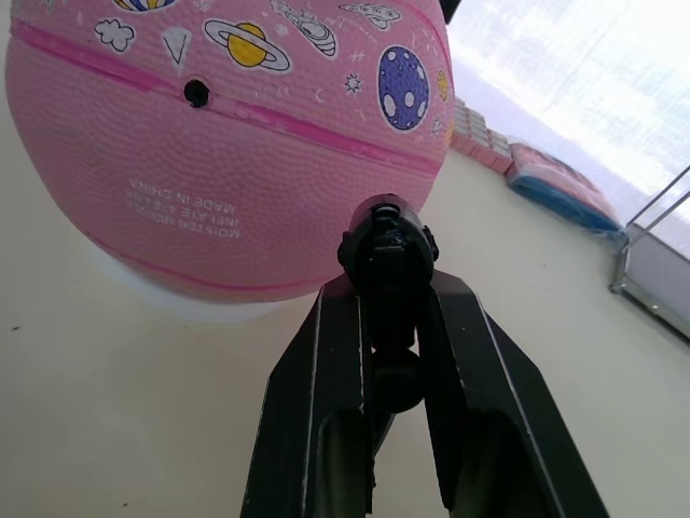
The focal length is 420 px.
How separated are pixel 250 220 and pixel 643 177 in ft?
2.429

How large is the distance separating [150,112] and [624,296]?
0.497 metres

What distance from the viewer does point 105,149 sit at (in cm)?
11.4

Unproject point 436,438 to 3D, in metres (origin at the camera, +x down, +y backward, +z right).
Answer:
(0.032, -0.073, 0.016)

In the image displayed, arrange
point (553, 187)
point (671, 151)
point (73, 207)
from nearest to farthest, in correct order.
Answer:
point (73, 207), point (553, 187), point (671, 151)

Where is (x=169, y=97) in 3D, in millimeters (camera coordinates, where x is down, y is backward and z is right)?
(-41, -109, -46)

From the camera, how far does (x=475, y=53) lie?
73.8 centimetres

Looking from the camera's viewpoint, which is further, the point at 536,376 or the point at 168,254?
the point at 168,254

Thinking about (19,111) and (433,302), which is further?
(19,111)

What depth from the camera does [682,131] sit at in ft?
2.020

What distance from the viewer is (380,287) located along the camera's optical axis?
3.21 inches

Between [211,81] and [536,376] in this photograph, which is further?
[211,81]

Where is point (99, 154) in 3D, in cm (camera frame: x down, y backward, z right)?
(-2.8, -11.5, -6.8)

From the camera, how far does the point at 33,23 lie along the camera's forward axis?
0.109m

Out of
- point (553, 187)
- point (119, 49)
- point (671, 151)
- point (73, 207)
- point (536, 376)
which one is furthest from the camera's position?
point (671, 151)

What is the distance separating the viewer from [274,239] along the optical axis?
0.443 feet

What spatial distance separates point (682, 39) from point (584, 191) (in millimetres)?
286

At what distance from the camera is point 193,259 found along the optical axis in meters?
0.136

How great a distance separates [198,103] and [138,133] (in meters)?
0.019

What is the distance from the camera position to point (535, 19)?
2.227ft

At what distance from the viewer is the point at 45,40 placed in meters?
0.109

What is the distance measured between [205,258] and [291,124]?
51 mm

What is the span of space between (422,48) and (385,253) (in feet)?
0.304
